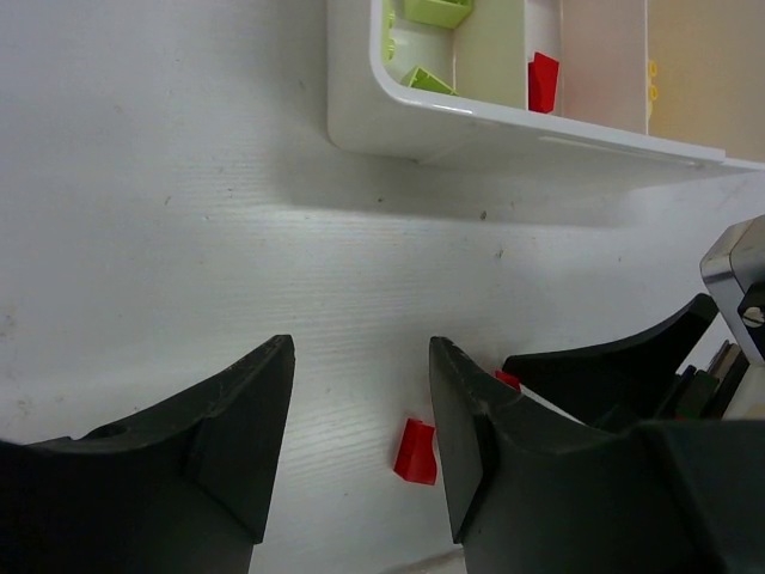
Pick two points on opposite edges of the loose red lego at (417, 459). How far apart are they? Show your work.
True span ≈ 3.3 cm
Edges: (412, 483), (427, 423)
Apparent span = √((427 − 412)² + (483 − 423)²) = 62 px
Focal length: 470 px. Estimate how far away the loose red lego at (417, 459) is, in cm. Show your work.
Depth = focal length × true span ÷ apparent span = 470 × 3.3 ÷ 62 = 25.0 cm
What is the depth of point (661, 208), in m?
0.361
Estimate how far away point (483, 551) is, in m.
0.082
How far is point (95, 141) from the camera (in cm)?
20.7
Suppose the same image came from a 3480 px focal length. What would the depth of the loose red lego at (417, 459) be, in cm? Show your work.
Depth = focal length × true span ÷ apparent span = 3480 × 3.3 ÷ 62 = 185.2 cm
